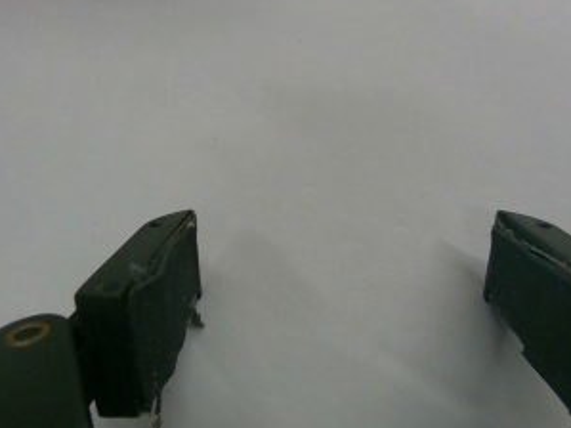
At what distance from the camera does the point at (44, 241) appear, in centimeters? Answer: 13.9 cm
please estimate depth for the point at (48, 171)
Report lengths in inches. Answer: 5.9 in
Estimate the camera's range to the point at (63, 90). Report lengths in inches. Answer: 6.5 in
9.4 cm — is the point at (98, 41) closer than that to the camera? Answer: no
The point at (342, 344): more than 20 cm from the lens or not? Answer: no
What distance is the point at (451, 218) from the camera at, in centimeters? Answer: 13.6 cm
